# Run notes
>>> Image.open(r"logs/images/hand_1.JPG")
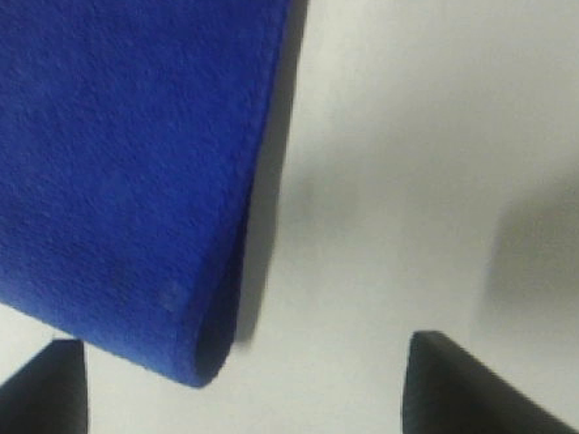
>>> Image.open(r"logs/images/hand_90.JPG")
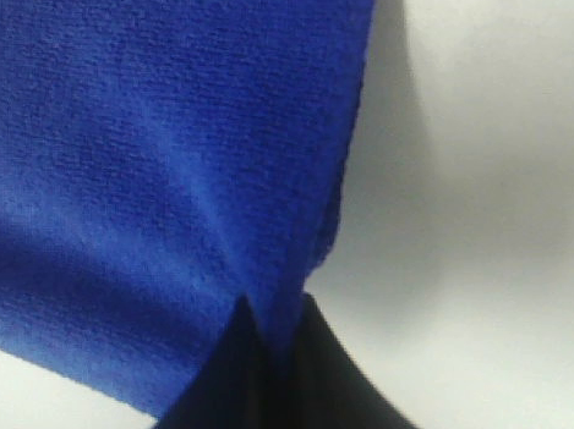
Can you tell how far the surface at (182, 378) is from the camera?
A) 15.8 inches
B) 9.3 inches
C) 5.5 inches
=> C)
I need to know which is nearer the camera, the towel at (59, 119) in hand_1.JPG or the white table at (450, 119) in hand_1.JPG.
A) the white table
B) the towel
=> A)
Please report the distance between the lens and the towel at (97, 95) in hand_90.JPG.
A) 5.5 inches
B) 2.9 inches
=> A)
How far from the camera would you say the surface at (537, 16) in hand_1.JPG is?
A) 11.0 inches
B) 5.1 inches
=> B)
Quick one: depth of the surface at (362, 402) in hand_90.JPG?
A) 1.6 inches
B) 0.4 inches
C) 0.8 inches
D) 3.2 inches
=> D)
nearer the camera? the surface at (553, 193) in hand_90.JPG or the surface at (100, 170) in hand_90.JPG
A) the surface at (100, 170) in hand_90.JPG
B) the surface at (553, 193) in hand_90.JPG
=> B)
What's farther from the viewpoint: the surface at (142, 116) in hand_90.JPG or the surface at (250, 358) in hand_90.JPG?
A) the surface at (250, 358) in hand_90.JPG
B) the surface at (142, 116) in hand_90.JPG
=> B)
